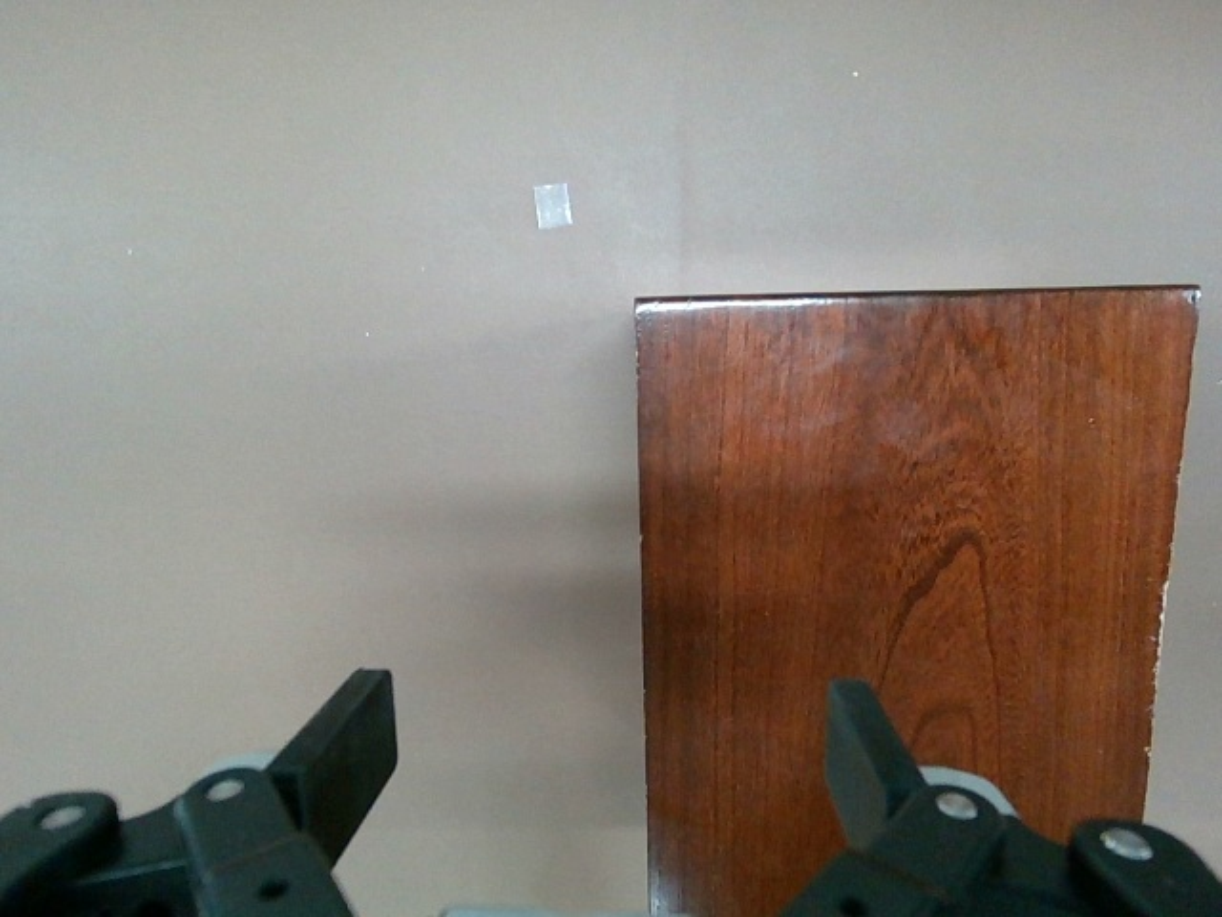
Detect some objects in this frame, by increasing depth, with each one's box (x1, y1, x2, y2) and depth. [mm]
brown wooden board: [636, 287, 1197, 917]; 350 mm
white tape piece: [535, 183, 573, 229]; 533 mm

